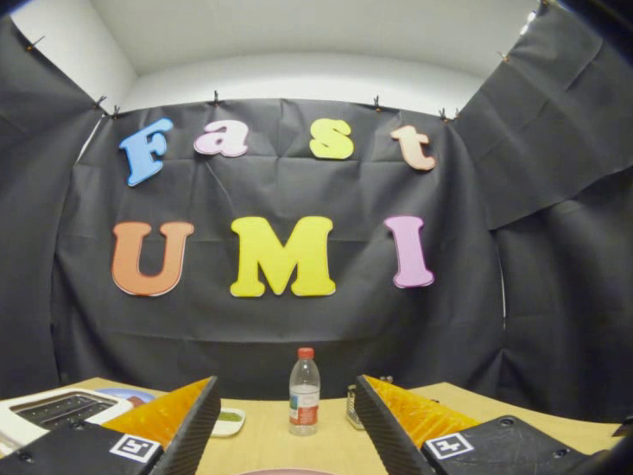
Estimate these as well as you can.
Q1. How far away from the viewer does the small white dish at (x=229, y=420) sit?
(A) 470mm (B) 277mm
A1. A

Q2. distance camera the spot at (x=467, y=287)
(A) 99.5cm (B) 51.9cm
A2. A

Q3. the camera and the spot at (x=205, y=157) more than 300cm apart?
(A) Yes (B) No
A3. B

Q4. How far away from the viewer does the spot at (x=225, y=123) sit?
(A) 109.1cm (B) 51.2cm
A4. A

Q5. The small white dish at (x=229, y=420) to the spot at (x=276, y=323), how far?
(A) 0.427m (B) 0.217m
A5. A

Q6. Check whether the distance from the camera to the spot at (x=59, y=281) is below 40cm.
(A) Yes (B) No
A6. B

